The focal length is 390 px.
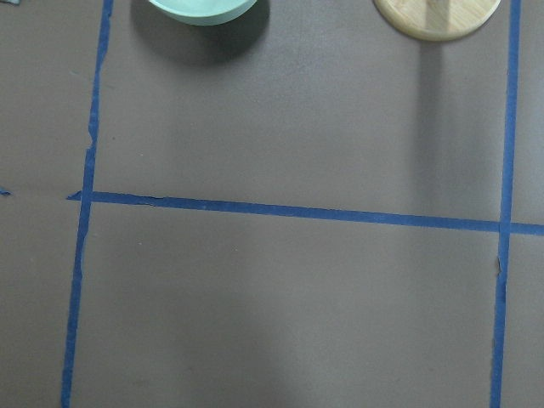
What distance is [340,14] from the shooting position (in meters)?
0.38

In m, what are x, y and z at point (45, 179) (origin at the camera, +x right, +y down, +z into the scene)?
(-0.219, -0.022, 0.377)

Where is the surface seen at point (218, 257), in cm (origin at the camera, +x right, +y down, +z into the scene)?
(-5.3, 5.2, 37.5)

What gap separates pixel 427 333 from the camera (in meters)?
0.37

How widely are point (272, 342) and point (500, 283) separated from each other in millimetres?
224

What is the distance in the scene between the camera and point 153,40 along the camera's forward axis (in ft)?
1.26

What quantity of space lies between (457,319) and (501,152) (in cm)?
16.6

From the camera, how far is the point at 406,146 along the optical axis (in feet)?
1.24

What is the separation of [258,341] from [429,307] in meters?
0.17

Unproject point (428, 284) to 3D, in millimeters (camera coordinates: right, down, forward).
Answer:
(148, 78, 374)

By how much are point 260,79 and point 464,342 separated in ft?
1.04

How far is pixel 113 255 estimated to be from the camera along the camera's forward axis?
37.5 centimetres

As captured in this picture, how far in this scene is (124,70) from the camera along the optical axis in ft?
1.25

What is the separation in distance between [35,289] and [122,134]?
0.555 ft

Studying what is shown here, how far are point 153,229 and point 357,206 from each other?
7.74 inches

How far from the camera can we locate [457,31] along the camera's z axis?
0.38 metres

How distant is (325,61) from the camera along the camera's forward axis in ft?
1.25

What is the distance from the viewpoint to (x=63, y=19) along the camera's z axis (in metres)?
0.38
